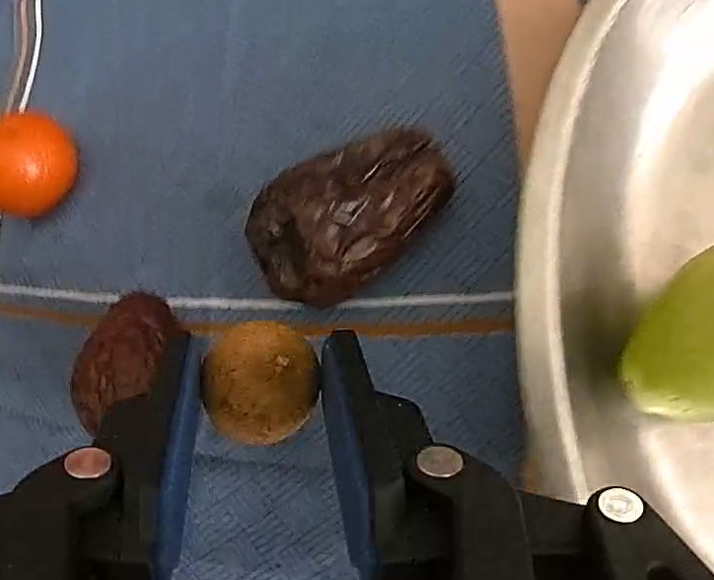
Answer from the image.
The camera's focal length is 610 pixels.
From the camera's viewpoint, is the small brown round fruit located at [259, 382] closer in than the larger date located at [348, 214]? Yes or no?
Yes.
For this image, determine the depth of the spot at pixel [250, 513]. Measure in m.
0.16 m.
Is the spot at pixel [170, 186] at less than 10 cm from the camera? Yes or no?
No.
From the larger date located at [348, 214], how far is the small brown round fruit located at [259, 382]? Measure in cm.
5 cm.
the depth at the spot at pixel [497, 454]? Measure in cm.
15 cm.
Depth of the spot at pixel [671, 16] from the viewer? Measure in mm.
136 mm.
